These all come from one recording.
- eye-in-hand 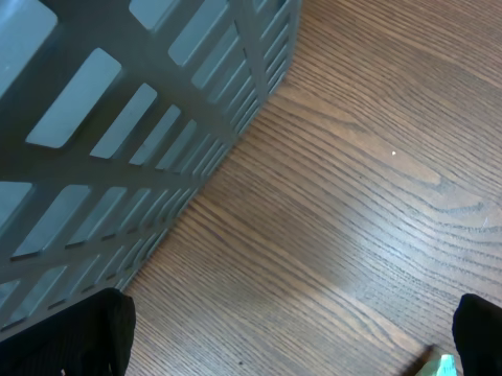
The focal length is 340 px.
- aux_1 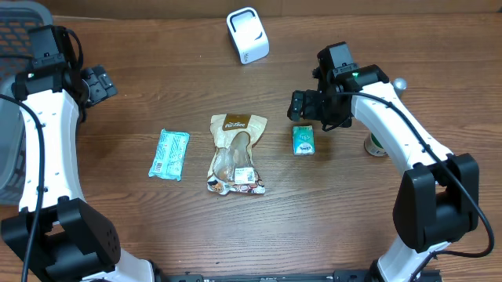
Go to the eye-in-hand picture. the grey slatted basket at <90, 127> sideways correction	left by 0.060 meters
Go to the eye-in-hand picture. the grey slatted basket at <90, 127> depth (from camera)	0.103 meters
